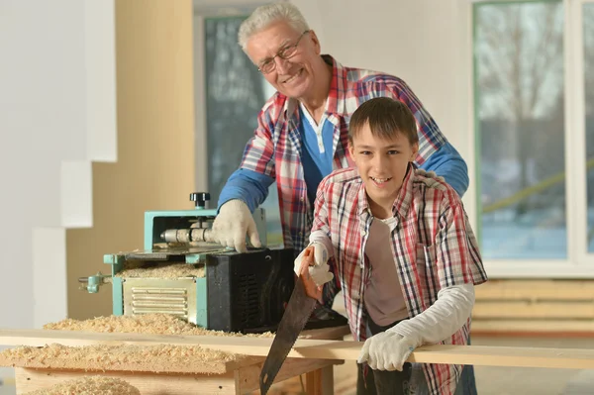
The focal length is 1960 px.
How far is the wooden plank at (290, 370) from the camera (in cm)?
384.5
